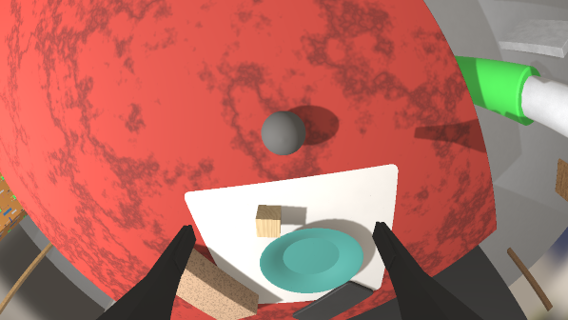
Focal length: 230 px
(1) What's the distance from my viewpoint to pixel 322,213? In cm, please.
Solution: 28.4 centimetres
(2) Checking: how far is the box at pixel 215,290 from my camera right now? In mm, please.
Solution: 301 millimetres
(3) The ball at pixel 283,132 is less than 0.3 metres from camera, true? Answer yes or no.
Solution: yes
